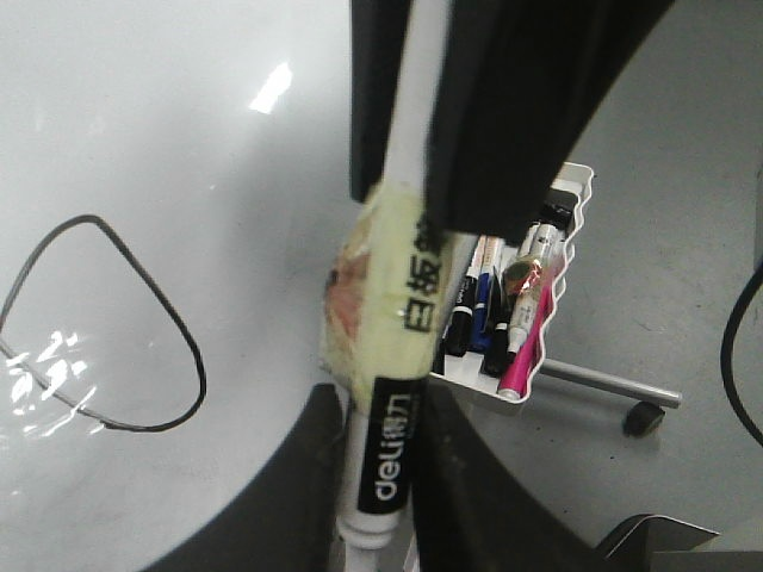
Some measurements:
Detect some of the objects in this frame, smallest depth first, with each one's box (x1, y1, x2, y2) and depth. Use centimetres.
- pink marker: [497, 284, 551, 400]; 40.6 cm
- white plastic basket: [432, 162, 594, 414]; 42.1 cm
- blue marker: [470, 237, 504, 353]; 45.6 cm
- black caster wheel: [622, 402, 665, 437]; 111.8 cm

